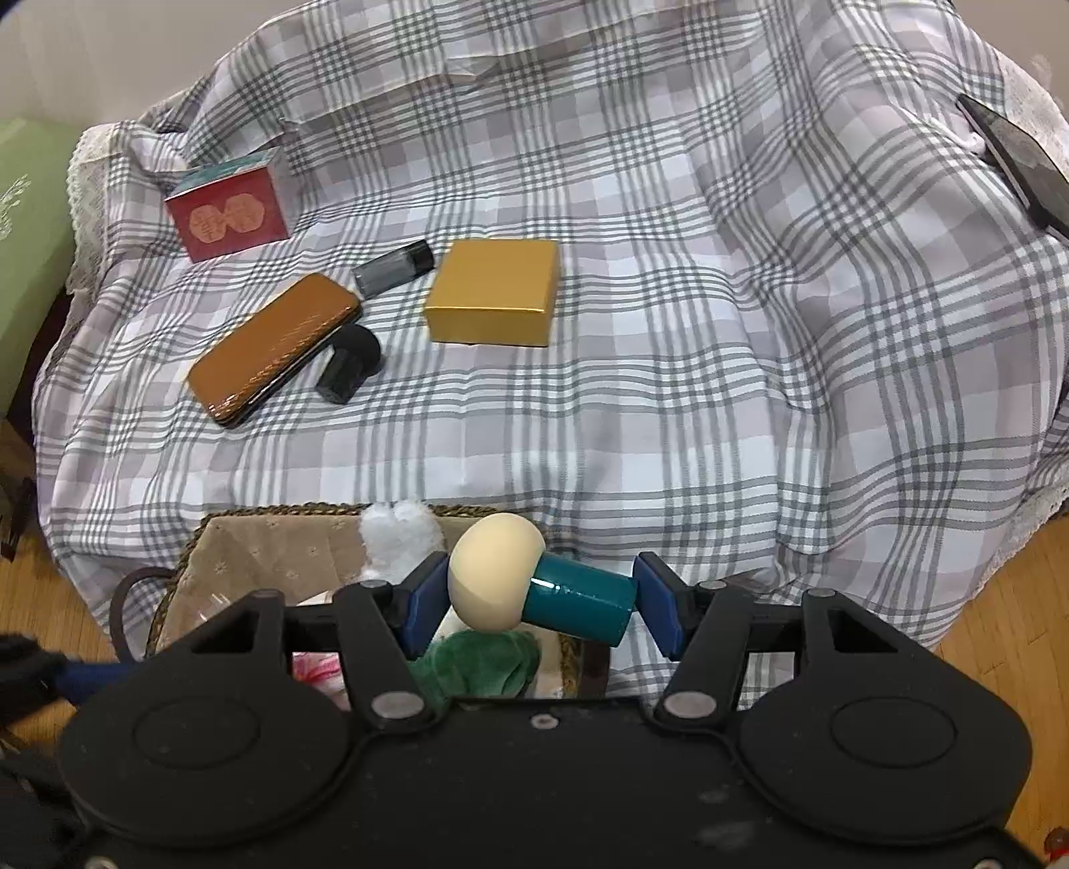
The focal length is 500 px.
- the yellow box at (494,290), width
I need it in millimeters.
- About 90 mm.
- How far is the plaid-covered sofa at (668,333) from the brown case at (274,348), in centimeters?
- 29 cm or so.
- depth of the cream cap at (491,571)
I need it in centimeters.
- Estimated at 12 cm.
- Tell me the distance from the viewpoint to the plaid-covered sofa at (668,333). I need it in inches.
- Estimated at 13 in.
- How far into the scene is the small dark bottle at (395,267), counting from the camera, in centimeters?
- It's 38 cm away.
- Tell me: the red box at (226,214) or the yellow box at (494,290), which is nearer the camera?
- The yellow box is in front.
